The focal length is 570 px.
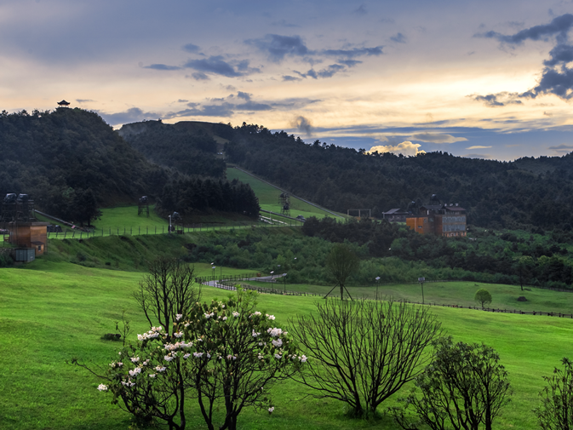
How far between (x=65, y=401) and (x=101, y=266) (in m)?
50.5

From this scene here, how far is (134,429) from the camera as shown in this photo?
1575 cm

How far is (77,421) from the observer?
18520mm

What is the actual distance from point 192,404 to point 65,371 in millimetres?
4942

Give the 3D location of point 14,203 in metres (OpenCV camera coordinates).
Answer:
(-30.87, -1.30, 68.40)

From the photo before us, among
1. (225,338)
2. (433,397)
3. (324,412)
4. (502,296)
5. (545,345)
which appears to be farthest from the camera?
(502,296)

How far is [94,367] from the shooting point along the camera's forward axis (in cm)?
2300

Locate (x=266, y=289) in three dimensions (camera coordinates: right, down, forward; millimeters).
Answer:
(-2230, 8615, 65780)

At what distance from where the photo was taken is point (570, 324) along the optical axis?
45.6 meters

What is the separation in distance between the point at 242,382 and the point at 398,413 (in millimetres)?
7926

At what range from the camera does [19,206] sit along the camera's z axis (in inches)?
2571

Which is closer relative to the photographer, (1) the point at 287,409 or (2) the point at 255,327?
(2) the point at 255,327

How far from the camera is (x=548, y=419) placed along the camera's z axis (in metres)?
12.4

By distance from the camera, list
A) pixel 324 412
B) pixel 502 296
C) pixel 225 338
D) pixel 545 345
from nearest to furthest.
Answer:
pixel 225 338
pixel 324 412
pixel 545 345
pixel 502 296

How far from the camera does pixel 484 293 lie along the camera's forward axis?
62.3 m

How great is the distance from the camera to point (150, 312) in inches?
1344

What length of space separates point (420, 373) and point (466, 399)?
7.32 feet

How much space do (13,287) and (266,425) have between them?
84.3 feet

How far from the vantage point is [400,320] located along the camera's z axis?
23.1 m

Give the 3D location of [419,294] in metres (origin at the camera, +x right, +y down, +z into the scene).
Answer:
(16.99, 10.15, 71.58)

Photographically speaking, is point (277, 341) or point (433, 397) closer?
point (277, 341)

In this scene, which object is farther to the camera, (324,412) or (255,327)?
(324,412)

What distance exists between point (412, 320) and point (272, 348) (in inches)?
414
